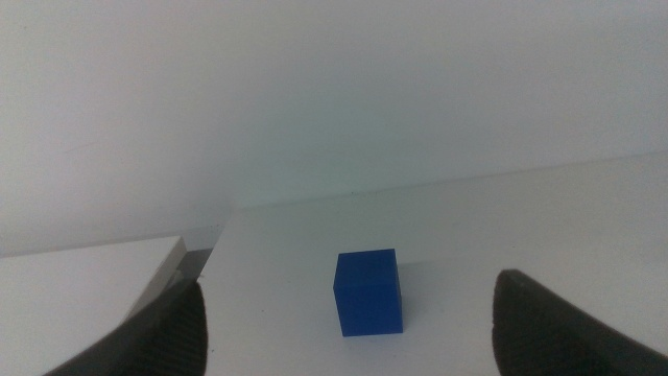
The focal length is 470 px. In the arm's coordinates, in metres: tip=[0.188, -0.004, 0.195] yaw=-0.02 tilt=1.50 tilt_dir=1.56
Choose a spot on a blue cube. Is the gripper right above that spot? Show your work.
Blue cube: at (367, 290)
Going straight down, the gripper lands: below the picture
Gap right in the picture ≈ 0.004 m
Gap up in the picture ≈ 0.207 m
Picture right, in the arm's axes = (cos(yaw), sin(yaw)) = (cos(-0.02), sin(-0.02)) = (1.000, -0.020)
Picture up, in the arm's axes = (-sin(yaw), cos(yaw)) = (0.020, 1.000)
Move = gap right × picture right + gap up × picture up = 0.004 × (1.000, -0.020) + 0.207 × (0.020, 1.000) = (0.008, 0.207) m
Goal = tip + move = (0.188, -0.004) + (0.008, 0.207) = (0.196, 0.203) m
Length of the move = √(0.008² + 0.207²) = 0.207 m
Lined up (within 0.02 m)? 0.207 ≥ 0.02, so no
